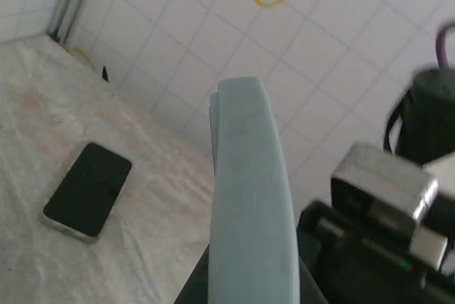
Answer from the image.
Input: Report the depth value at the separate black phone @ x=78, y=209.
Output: The depth is 49 centimetres.
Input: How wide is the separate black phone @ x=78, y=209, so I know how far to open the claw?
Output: roughly 7 centimetres
